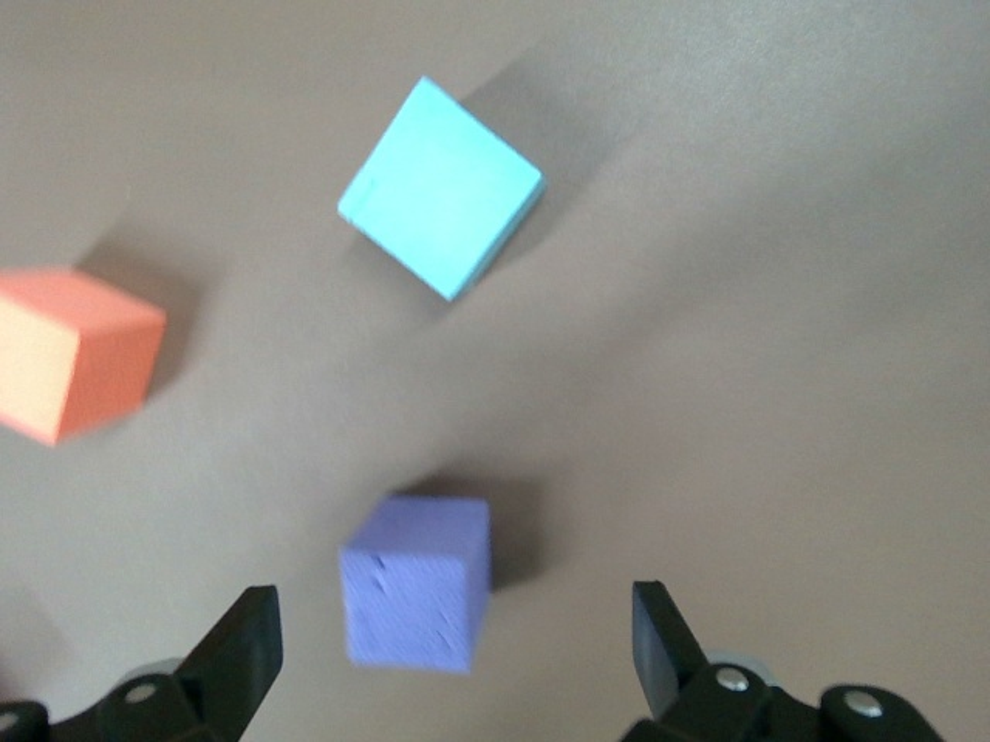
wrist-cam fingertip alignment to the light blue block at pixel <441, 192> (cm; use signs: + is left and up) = [1.1, 12.2]
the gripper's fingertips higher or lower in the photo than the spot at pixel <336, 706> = higher
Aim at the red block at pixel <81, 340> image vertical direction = up
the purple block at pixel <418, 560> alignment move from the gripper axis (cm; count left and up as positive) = [2.4, -3.5]
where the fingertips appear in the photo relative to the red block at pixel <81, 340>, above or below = below
